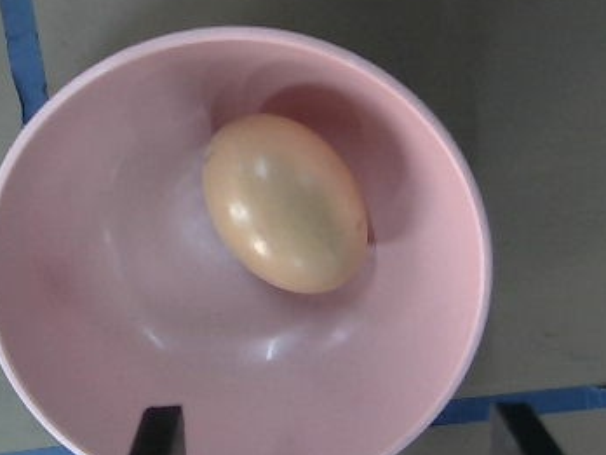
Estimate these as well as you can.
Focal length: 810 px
### Does moving the small pink bowl at pixel [14, 262] to the image centre require decreasing its x-coordinate?
No.

### Which side border of the image, right or left, has less space between it and the small pink bowl at pixel [14, 262]?
Left.

